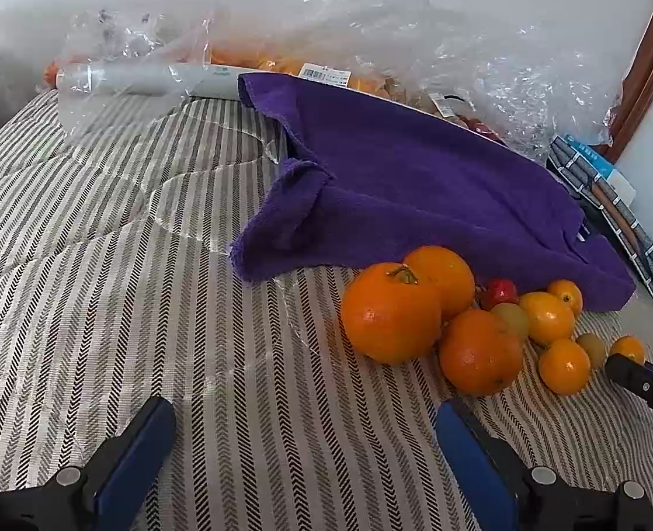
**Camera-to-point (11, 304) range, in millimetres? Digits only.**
114

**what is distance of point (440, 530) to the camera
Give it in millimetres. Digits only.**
101

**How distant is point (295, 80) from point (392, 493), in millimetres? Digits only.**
317

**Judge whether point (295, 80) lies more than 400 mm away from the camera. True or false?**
false

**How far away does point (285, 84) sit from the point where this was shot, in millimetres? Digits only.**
281

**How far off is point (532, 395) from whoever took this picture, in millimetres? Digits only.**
165

